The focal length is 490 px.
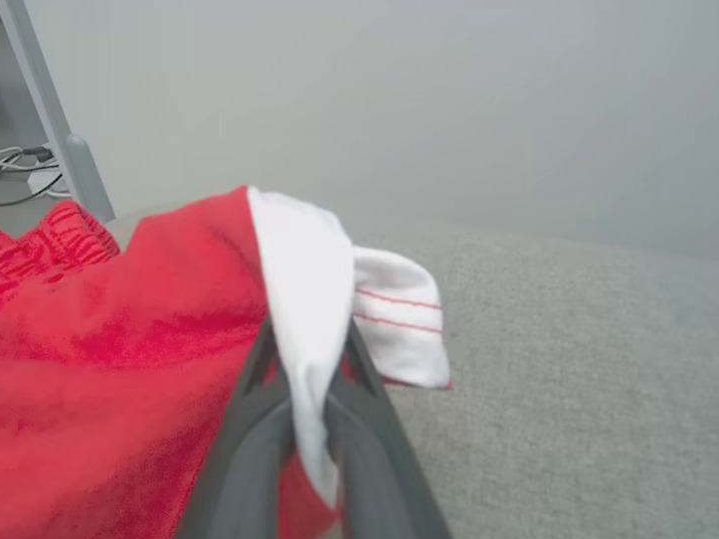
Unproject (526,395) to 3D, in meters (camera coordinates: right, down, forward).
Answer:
(0.069, 0.052, 0.205)

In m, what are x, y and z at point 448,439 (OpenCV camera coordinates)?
(0.034, 0.065, 0.187)

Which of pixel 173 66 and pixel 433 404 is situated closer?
pixel 433 404

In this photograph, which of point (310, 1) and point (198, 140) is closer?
point (310, 1)

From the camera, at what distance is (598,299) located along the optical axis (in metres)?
0.262

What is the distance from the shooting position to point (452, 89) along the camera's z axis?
19.85 inches

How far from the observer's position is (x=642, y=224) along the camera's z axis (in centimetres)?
53.4

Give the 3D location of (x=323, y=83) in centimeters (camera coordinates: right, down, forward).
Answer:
(-3.8, -20.4, 53.3)

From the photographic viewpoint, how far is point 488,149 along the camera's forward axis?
0.530 meters

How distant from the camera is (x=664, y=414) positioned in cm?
19.8

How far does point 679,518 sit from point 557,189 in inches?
16.68

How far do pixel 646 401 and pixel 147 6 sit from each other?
592mm

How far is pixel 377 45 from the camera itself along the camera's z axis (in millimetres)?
497

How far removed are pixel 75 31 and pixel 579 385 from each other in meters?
0.660

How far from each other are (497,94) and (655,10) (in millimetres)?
141

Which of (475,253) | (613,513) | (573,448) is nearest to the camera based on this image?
(613,513)

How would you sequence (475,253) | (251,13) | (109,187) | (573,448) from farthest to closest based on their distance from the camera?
(109,187) > (251,13) > (475,253) > (573,448)

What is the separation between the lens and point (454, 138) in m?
0.534

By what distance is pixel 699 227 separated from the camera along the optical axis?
0.521 m

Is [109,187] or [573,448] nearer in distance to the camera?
[573,448]

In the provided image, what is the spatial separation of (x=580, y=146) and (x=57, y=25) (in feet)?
2.032

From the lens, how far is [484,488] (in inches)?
6.70

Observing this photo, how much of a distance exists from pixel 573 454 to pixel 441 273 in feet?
0.398
